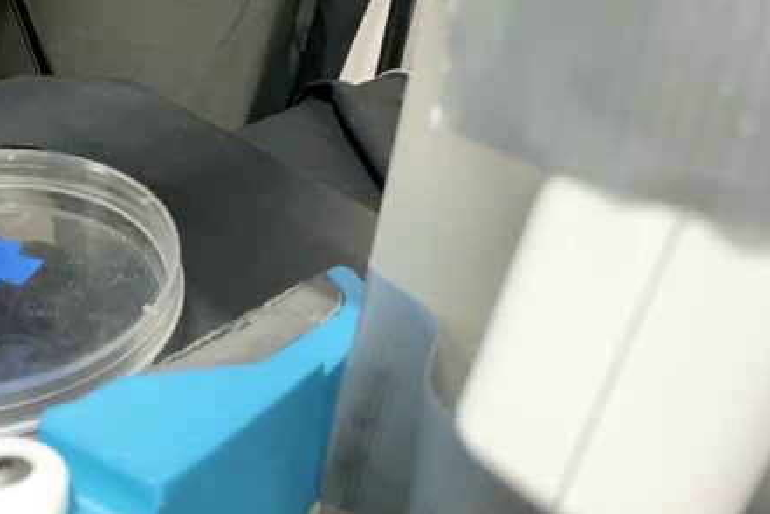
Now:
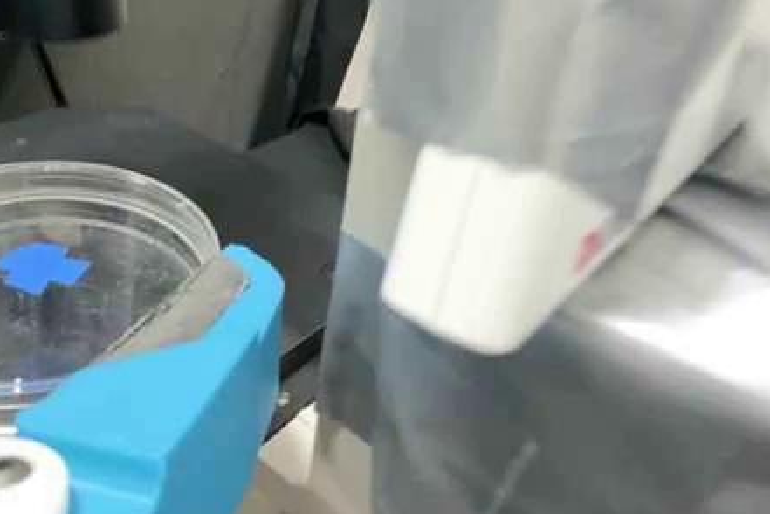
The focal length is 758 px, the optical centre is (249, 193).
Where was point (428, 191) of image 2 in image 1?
[561, 266]
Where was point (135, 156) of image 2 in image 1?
[111, 137]
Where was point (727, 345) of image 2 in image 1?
out of view
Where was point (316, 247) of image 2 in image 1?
[322, 254]
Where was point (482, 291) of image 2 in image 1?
[667, 464]
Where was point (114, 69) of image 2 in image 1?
[107, 33]
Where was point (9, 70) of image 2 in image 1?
out of view
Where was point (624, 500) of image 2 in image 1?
out of view
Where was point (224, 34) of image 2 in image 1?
[224, 0]
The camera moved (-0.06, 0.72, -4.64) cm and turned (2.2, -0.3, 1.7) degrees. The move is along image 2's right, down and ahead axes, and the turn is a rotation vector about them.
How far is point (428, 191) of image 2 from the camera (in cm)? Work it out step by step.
Match in image 1: (561, 266)
Lens distortion: small
Without the rotation = (561, 266) rotated by (-2.2, 0.3, -1.7) degrees = (569, 286)
Shift in x = 569 - 428 = 141 px
Pixels from centre = 569 - 249 = 320 px
Depth = (focal length · move right - pixels from centre · move ahead) / shift = (758 · (-0.06) - 320 · (-4.64)) / 141 = (-45.48 - (-1484.8)) / 141 = 1439.32 / 141 = 10.2 cm
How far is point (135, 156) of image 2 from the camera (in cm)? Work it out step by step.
Match in image 1: (111, 137)
Lens distortion: small
Without the rotation = (111, 137) rotated by (-2.2, 0.3, -1.7) degrees = (114, 170)
Shift in x = 114 - 135 = -21 px
Pixels from centre = 114 - 249 = -135 px
Depth = (focal length · move right - pixels from centre · move ahead) / shift = (758 · (-0.06) - (-135) · (-4.64)) / (-21) = (-45.48 - 626.4) / (-21) = -671.88 / (-21) = 32.0 cm
